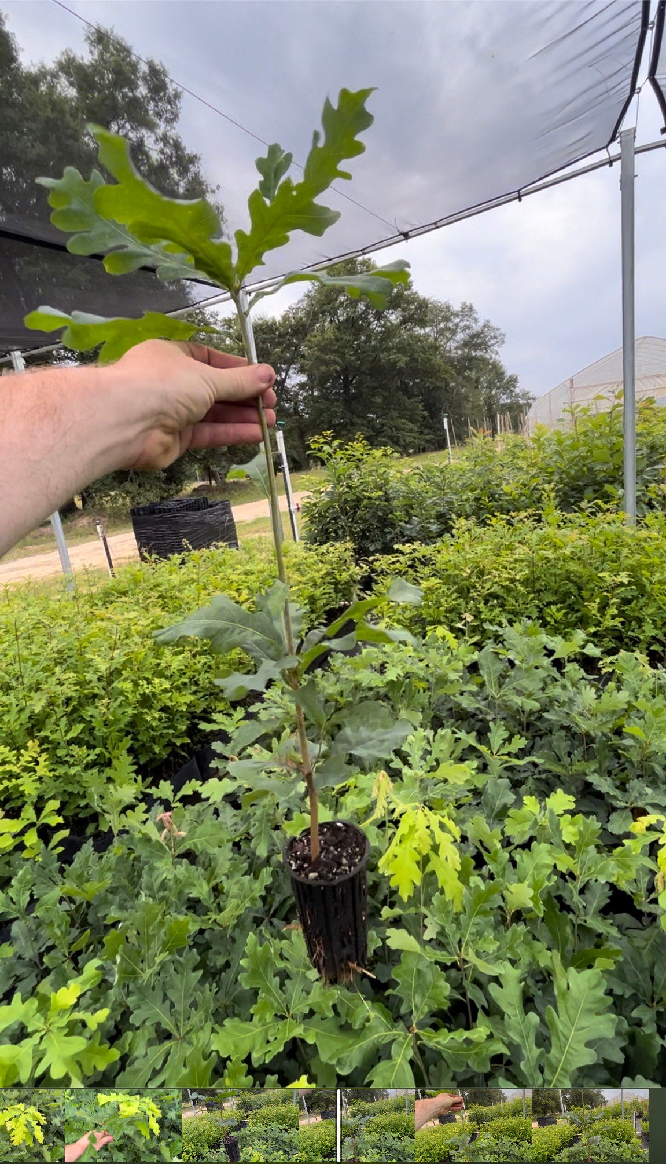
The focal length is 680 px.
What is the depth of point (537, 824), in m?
0.74
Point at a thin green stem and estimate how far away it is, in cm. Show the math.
Position in the image: (280, 570)
Opposite edges: (243, 291), (317, 859)
Size in pixels = √((317 − 243)² + (859 − 291)²) = 573 px
Real size ≈ 42.8 cm
Depth = focal length × real size ÷ size in pixels = 680 × 42.8 ÷ 573 = 50.8 cm
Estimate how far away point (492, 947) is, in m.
0.62
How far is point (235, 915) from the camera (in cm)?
70.8
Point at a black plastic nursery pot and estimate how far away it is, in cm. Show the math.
Position in the image: (333, 897)
Opposite edges: (327, 821), (338, 980)
Size in pixels = √((338 − 327)² + (980 − 821)²) = 159 px
Real size ≈ 13.8 cm
Depth = focal length × real size ÷ size in pixels = 680 × 13.8 ÷ 159 = 59.0 cm
